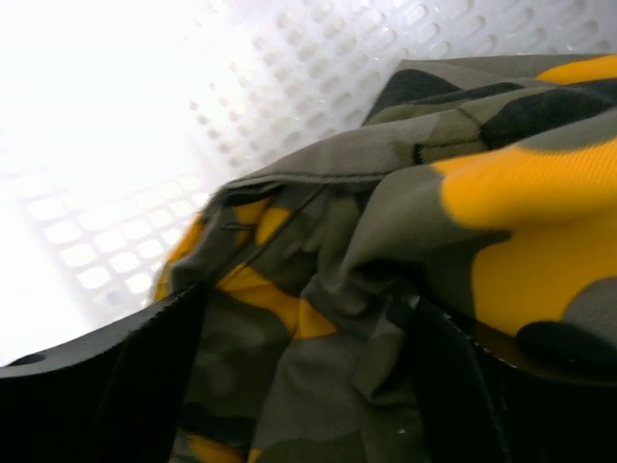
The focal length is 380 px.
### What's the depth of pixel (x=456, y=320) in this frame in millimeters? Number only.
101

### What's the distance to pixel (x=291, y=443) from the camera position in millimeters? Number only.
116

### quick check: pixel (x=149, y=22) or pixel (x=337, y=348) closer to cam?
pixel (x=337, y=348)

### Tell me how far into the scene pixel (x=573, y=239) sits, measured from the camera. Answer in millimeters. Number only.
75

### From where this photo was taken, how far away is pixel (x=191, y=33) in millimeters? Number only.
188

